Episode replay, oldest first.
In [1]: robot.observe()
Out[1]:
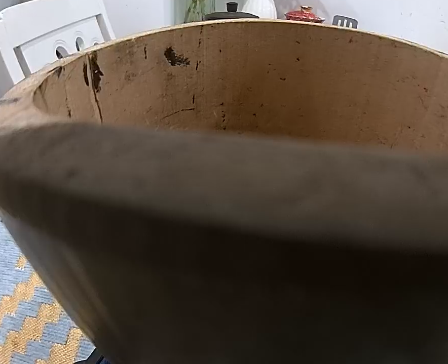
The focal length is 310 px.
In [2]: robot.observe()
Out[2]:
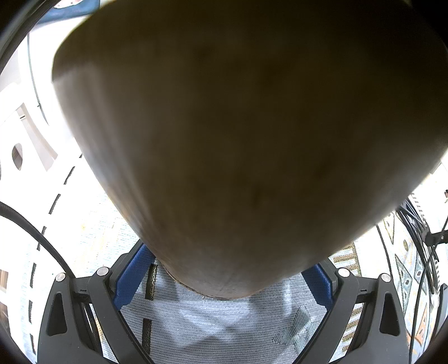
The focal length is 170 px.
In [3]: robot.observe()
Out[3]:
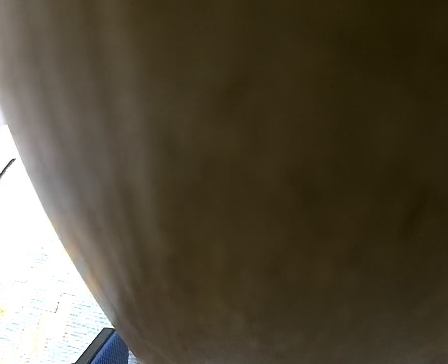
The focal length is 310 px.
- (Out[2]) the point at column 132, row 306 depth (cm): 8.8
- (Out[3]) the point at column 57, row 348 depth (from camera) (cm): 11.8
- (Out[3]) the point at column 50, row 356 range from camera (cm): 11.4
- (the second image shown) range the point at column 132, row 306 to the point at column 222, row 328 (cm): 6.6
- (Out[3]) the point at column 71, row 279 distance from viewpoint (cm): 14.6
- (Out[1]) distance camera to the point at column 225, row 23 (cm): 11.1
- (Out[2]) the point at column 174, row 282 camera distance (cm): 10.9
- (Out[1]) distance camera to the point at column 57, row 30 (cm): 42.4
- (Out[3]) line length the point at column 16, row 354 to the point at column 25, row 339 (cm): 1.0
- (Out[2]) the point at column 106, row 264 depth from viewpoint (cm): 10.4
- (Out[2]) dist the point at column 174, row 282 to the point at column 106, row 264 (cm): 5.8
